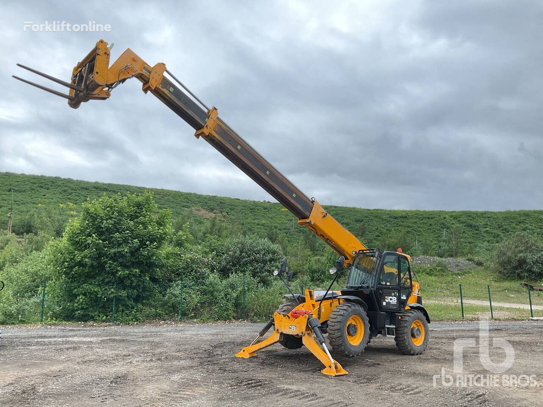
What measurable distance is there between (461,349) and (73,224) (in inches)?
569

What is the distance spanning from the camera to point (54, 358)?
981 centimetres

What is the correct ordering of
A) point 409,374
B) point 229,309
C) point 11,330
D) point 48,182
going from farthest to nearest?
point 48,182 > point 229,309 > point 11,330 > point 409,374

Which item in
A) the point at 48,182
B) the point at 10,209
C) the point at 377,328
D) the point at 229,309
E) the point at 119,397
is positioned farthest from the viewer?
the point at 48,182

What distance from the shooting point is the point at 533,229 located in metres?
69.8

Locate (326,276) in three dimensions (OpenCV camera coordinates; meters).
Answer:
(3.83, 5.10, 30.12)

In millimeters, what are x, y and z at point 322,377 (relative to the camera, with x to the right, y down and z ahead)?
(975, 3315, 8242)

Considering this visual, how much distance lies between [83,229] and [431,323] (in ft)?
48.0

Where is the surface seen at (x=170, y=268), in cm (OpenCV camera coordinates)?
(-452, 290, 1939)

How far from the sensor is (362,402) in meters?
6.69

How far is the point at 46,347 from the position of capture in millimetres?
11258

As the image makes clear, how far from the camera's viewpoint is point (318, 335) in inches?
335

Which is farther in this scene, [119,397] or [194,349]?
[194,349]

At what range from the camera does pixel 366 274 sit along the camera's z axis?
10664 mm

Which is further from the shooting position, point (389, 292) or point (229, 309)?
point (229, 309)

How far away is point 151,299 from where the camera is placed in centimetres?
1784

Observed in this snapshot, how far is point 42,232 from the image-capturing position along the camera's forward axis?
115ft

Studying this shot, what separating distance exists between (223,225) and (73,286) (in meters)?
26.2

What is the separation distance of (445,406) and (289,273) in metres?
4.01

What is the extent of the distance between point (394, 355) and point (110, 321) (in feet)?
36.7

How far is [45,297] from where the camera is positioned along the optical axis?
1784 cm

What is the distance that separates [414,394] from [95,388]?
17.5 ft

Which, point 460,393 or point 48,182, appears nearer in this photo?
point 460,393
